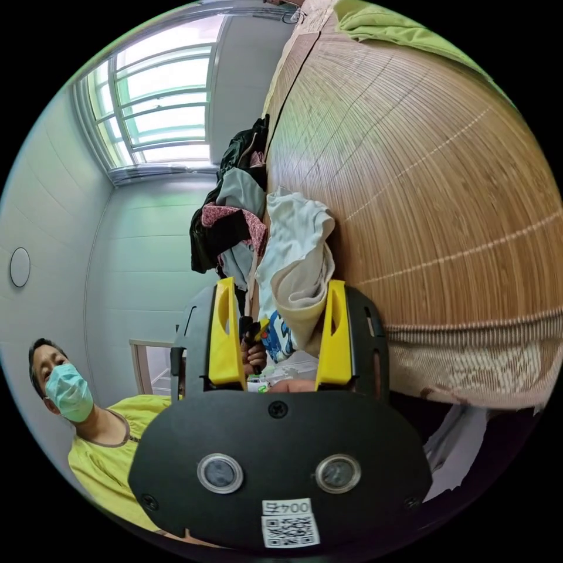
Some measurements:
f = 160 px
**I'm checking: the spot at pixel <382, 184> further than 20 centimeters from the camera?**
No.

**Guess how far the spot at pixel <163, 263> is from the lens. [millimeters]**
2079 millimeters.

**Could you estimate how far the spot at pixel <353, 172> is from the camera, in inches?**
5.5 inches.

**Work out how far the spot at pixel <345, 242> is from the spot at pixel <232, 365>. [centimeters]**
15.2 centimeters.

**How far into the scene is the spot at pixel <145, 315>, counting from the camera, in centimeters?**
190.8 centimeters.

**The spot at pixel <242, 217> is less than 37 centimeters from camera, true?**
No.

